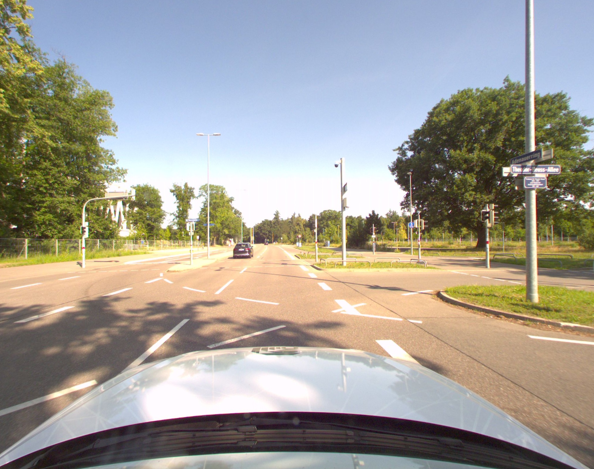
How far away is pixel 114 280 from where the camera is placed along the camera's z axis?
12.3 m

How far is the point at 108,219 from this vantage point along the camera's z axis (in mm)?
35480

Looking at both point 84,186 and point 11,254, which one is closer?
point 11,254

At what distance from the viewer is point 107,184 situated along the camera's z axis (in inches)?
1635

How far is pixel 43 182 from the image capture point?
26941 millimetres

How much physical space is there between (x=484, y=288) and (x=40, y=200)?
3714 centimetres

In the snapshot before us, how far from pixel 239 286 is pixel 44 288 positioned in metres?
7.89

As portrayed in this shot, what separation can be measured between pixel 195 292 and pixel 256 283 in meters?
2.52

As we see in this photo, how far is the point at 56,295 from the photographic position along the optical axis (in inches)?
329

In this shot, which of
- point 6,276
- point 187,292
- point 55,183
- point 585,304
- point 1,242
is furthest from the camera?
point 55,183

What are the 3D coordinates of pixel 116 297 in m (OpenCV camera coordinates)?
(-5.29, 1.83, 7.81)

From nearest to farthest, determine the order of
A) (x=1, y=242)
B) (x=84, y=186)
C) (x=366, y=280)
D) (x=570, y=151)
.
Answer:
1. (x=366, y=280)
2. (x=1, y=242)
3. (x=570, y=151)
4. (x=84, y=186)

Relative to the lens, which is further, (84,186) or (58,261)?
(84,186)

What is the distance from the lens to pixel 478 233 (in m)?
39.9

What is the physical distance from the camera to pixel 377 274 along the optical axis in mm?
12995

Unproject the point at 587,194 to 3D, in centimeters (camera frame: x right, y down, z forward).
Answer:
(2748, -373, 3012)

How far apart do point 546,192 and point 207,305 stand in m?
37.2

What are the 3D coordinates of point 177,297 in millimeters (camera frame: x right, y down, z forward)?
(-3493, 1793, 7916)

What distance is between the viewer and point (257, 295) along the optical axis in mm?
8063

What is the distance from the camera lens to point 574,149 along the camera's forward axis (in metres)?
29.8

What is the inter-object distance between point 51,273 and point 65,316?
49.4 ft

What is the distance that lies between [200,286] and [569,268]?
1851 centimetres

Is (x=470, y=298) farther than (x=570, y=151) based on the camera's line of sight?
No
